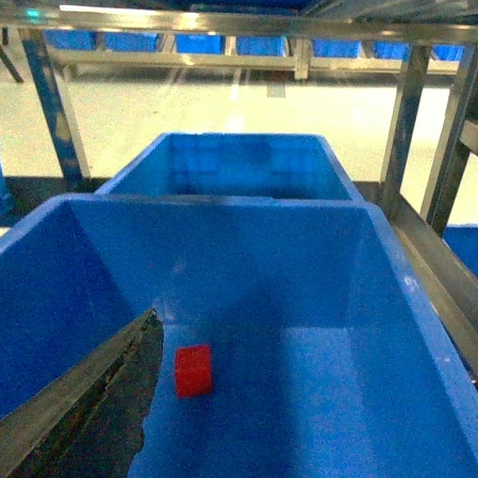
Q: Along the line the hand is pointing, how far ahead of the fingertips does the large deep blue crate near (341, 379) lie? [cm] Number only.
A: 25.0
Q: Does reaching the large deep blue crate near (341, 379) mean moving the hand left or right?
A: right
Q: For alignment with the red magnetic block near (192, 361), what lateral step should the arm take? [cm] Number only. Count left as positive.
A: +12.4
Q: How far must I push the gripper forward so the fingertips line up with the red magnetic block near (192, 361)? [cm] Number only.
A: 23.3
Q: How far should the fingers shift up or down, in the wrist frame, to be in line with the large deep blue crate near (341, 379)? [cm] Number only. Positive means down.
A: +30.3
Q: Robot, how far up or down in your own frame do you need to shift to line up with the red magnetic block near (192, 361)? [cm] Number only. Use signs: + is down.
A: +26.1
